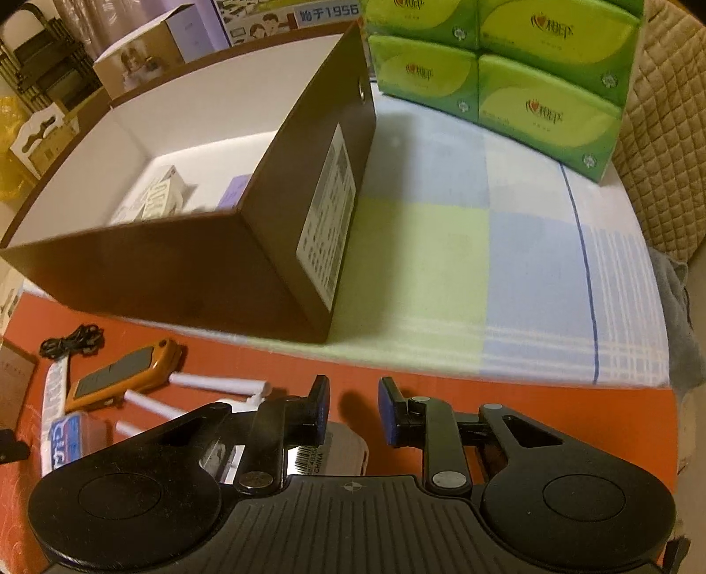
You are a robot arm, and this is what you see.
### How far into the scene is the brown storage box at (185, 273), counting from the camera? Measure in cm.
14.1

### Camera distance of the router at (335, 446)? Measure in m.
0.120

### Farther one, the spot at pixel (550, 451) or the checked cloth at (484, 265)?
checked cloth at (484, 265)

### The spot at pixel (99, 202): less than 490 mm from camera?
Yes.

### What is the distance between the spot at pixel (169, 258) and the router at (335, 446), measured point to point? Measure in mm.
107

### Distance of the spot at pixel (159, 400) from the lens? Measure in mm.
205

